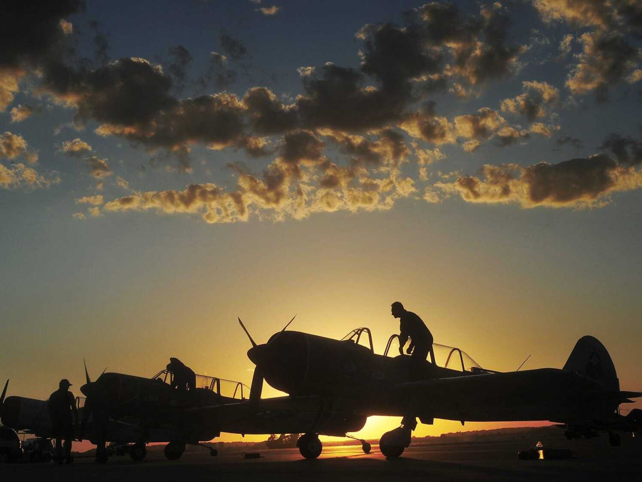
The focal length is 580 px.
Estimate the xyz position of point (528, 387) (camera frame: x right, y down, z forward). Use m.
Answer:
(3.95, 2.80, 11.06)

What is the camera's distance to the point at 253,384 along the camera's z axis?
12635mm

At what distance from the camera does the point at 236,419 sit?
17066 millimetres

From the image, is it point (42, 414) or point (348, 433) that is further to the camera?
point (42, 414)

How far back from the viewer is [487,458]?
11057 mm

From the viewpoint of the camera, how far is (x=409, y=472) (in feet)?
23.7

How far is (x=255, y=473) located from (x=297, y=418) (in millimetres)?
10781

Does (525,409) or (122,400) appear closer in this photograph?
(525,409)

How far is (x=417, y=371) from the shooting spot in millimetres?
12655

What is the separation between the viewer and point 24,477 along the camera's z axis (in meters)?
8.88

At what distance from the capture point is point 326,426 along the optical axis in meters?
13.3

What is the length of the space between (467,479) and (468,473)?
100 centimetres

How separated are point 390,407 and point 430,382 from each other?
1.21 meters

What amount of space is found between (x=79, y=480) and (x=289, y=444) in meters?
41.6

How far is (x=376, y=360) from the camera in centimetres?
1236

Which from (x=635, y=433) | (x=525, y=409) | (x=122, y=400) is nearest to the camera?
(x=525, y=409)

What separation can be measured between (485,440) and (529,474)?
52025mm

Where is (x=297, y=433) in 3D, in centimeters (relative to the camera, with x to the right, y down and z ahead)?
(-76, 626, 1893)

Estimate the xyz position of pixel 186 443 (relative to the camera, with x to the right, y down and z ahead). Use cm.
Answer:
(-382, 577, 1662)

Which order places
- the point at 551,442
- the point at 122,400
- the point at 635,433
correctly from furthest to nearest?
the point at 635,433, the point at 551,442, the point at 122,400

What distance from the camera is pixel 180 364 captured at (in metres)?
18.2

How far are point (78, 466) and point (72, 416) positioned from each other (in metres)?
7.18

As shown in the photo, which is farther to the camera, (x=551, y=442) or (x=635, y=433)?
(x=635, y=433)
